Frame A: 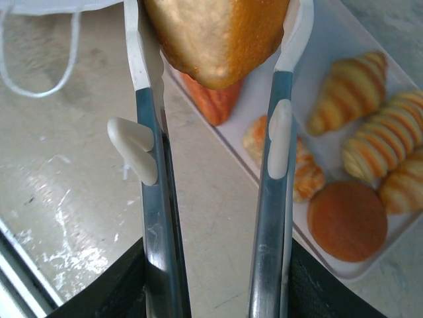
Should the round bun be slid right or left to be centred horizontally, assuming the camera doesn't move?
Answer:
left
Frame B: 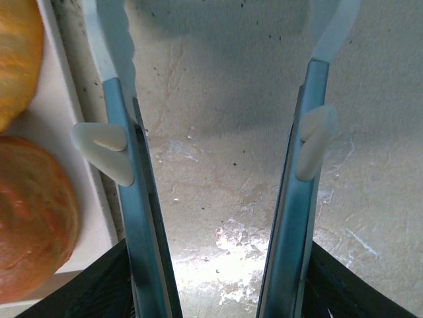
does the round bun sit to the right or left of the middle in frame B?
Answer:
left
